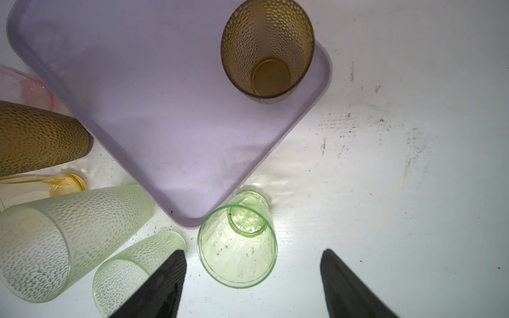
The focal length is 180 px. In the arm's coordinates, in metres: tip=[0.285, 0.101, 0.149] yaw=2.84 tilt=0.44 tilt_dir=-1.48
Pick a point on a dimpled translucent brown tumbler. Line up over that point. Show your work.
Dimpled translucent brown tumbler: pixel (267, 41)
Going straight down, the gripper lands at: (271, 191)
Error right in the image ≈ -0.001 m
Error up in the image ≈ 0.155 m
Image right, in the arm's axes = (cos(yaw), sin(yaw)) = (cos(2.84), sin(2.84)) = (-0.955, 0.297)
Image up, in the arm's axes = (-sin(yaw), cos(yaw)) = (-0.297, -0.955)
Move = error right × image right + error up × image up = -0.001 × (-0.955, 0.297) + 0.155 × (-0.297, -0.955) = (-0.045, -0.148) m
New position = tip + move = (0.285, 0.101) + (-0.045, -0.148) = (0.240, -0.047) m
Distance to move = √((-0.045)² + (-0.148)²) = 0.155 m
Lined up before moving (within 0.02 m)? 0.155 ≥ 0.02, so no
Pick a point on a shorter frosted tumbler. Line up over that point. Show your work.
Shorter frosted tumbler: pixel (124, 272)
Going straight down, the gripper lands at: (271, 191)
Error right in the image ≈ -0.139 m
Error up in the image ≈ -0.063 m
Image right, in the arm's axes = (cos(yaw), sin(yaw)) = (cos(2.84), sin(2.84)) = (-0.955, 0.297)
Image up, in the arm's axes = (-sin(yaw), cos(yaw)) = (-0.297, -0.955)
Move = error right × image right + error up × image up = -0.139 × (-0.955, 0.297) + (-0.063) × (-0.297, -0.955) = (0.151, 0.019) m
New position = tip + move = (0.285, 0.101) + (0.151, 0.019) = (0.436, 0.120) m
Distance to move = √(0.151² + 0.019²) = 0.152 m
Lined up before moving (within 0.02 m)? 0.152 ≥ 0.02, so no
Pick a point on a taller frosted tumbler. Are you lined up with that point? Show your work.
Taller frosted tumbler: pixel (61, 233)
Going straight down, the gripper lands at: (271, 191)
Error right in the image ≈ -0.154 m
Error up in the image ≈ -0.008 m
Image right, in the arm's axes = (cos(yaw), sin(yaw)) = (cos(2.84), sin(2.84)) = (-0.955, 0.297)
Image up, in the arm's axes = (-sin(yaw), cos(yaw)) = (-0.297, -0.955)
Move = error right × image right + error up × image up = -0.154 × (-0.955, 0.297) + (-0.008) × (-0.297, -0.955) = (0.149, -0.038) m
New position = tip + move = (0.285, 0.101) + (0.149, -0.038) = (0.434, 0.063) m
Distance to move = √(0.149² + (-0.038)²) = 0.154 m
Lined up (within 0.02 m)? 0.154 ≥ 0.02, so no
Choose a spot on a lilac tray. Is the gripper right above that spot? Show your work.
Lilac tray: pixel (126, 58)
Going straight down, the gripper lands at: (271, 191)
Error right in the image ≈ -0.191 m
Error up in the image ≈ 0.163 m
Image right, in the arm's axes = (cos(yaw), sin(yaw)) = (cos(2.84), sin(2.84)) = (-0.955, 0.297)
Image up, in the arm's axes = (-sin(yaw), cos(yaw)) = (-0.297, -0.955)
Move = error right × image right + error up × image up = -0.191 × (-0.955, 0.297) + 0.163 × (-0.297, -0.955) = (0.134, -0.212) m
New position = tip + move = (0.285, 0.101) + (0.134, -0.212) = (0.419, -0.111) m
Distance to move = √(0.134² + (-0.212)²) = 0.251 m
Lined up (within 0.02 m)? 0.251 ≥ 0.02, so no
